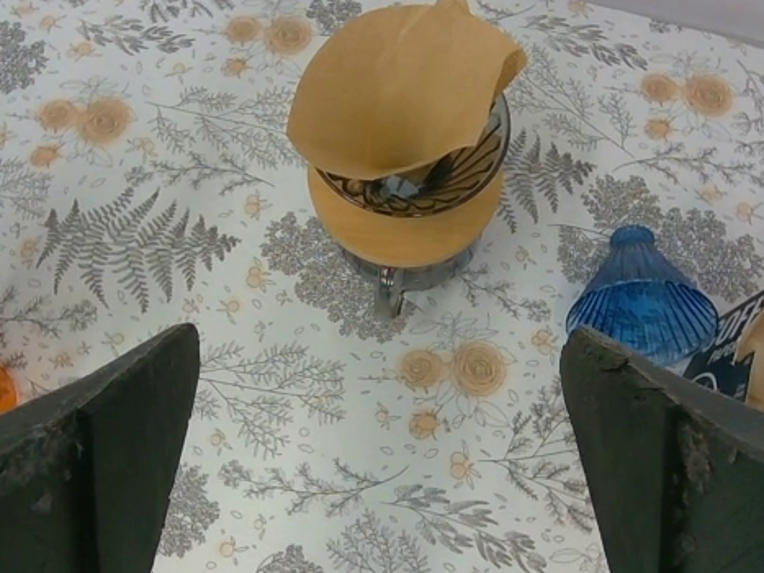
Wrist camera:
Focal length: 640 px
the brown paper coffee filter at x=398, y=92 side relative to gripper (left/right) = right
